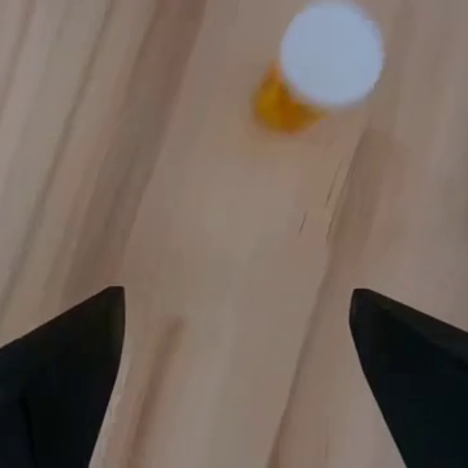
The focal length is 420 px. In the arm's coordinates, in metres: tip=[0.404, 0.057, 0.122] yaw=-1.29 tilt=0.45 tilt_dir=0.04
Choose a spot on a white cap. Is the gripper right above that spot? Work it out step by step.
White cap: at (330, 44)
Going straight down, the gripper lands at: (200, 291)
Gap right in the image: about 0.050 m
Gap up in the image: about 0.108 m
Image right, in the arm's axes = (cos(yaw), sin(yaw)) = (cos(-1.29), sin(-1.29)) = (0.277, -0.961)
Image up, in the arm's axes = (-sin(yaw), cos(yaw)) = (0.961, 0.277)
Move = gap right * image right + gap up * image up = 0.050 * (0.277, -0.961) + 0.108 * (0.961, 0.277) = (0.118, -0.018) m
Goal = tip + move = (0.404, 0.057) + (0.118, -0.018) = (0.522, 0.039) m
Distance to move = sqrt(0.118^2 + (-0.018)^2) = 0.119 m
Lined up (within 0.02 m)? 0.119 >= 0.02, so no
